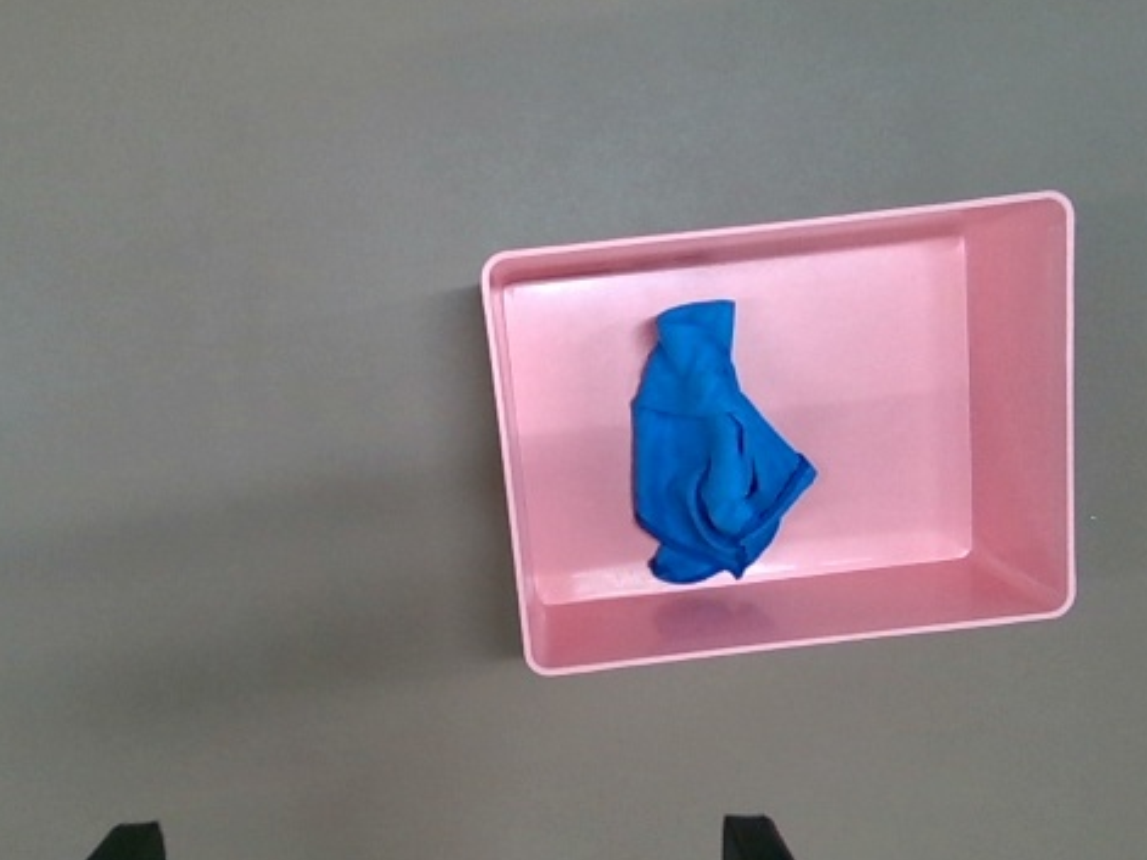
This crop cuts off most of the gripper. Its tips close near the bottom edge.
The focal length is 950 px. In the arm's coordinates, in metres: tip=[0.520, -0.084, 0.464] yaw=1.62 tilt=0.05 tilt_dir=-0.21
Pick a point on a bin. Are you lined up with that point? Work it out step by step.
Bin: at (515, 490)
Spot straight below the gripper: (493, 465)
Offset right in the image ≈ 0.014 m
Offset up in the image ≈ -0.007 m
Image right, in the arm's axes = (cos(yaw), sin(yaw)) = (cos(1.62), sin(1.62)) = (-0.049, 0.999)
Image up, in the arm's axes = (-sin(yaw), cos(yaw)) = (-0.999, -0.049)
Move = offset right × image right + offset up × image up = 0.014 × (-0.049, 0.999) + (-0.007) × (-0.999, -0.049) = (0.006, 0.014) m
Target = tip + move = (0.520, -0.084) + (0.006, 0.014) = (0.526, -0.070) m
Distance to move = √(0.006² + 0.014²) = 0.015 m
Lined up (within 0.02 m)? 0.015 < 0.02, so yes
